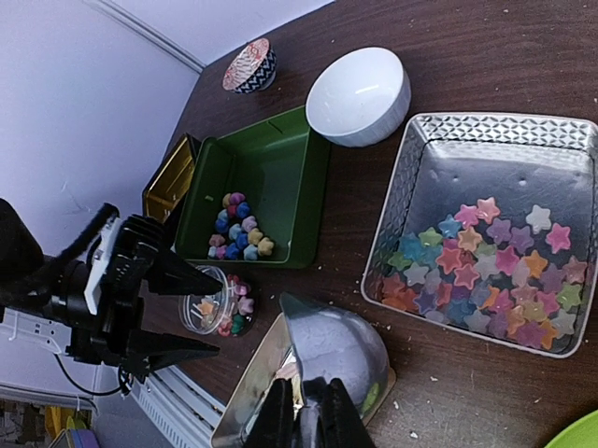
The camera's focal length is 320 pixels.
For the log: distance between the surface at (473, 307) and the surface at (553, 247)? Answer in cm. 8.1 centimetres
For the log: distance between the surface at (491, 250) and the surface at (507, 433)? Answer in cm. 14.9 centimetres
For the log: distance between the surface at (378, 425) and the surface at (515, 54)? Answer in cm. 40.1 centimetres
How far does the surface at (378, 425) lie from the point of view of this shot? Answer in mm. 237 millimetres
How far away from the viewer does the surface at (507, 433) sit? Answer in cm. 17.0 centimetres
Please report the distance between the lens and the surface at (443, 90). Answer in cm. 30.9 centimetres
